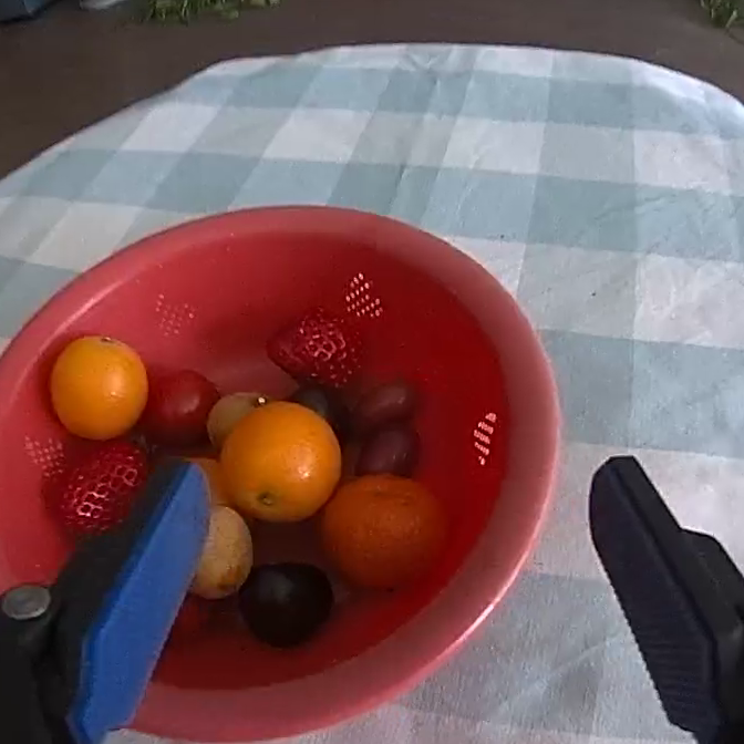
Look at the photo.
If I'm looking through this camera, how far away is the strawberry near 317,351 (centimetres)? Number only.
24.5
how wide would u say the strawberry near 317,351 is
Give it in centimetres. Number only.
3.2
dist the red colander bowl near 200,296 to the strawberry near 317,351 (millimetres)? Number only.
58
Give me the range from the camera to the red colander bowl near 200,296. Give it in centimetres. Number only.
26.7
